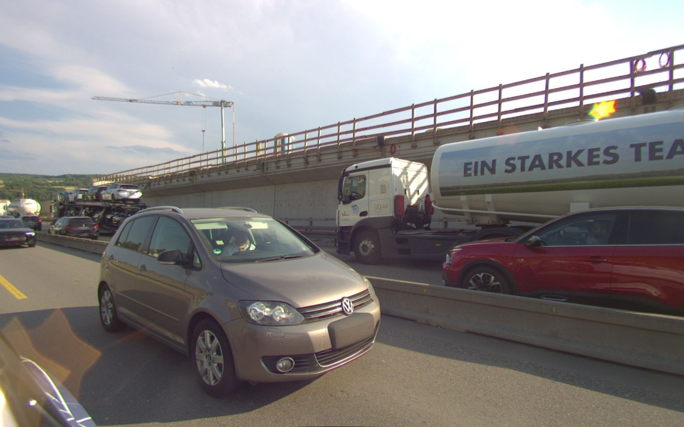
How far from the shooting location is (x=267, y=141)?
23.9m

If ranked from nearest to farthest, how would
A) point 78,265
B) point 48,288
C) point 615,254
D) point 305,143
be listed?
point 615,254 < point 48,288 < point 78,265 < point 305,143

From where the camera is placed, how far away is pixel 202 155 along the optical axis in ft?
97.7

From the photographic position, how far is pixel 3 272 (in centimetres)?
1011

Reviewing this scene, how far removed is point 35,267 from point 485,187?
524 inches

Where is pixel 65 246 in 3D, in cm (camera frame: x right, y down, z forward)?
(-1353, 168, 1772)

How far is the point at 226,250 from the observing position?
17.1ft

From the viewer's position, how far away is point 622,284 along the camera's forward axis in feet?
13.7

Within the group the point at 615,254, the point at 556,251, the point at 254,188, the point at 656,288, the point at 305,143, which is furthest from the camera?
the point at 254,188

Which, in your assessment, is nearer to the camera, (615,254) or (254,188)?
(615,254)

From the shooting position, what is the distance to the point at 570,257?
4.52 metres

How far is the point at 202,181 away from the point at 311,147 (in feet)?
43.6

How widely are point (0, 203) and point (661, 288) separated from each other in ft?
341

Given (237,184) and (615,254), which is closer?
(615,254)

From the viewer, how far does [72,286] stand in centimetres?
773

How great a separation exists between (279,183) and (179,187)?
531 inches

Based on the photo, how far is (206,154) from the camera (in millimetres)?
29264

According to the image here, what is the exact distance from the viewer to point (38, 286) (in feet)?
25.3

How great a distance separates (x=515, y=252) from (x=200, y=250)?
4402 mm

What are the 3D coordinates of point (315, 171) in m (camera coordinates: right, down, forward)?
(-1.24, -2.37, 21.04)

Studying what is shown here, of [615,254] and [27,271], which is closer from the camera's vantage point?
[615,254]

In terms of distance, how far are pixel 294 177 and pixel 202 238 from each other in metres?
17.8

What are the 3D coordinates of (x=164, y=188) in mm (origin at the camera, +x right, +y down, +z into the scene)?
(-16918, -2301, 34846)
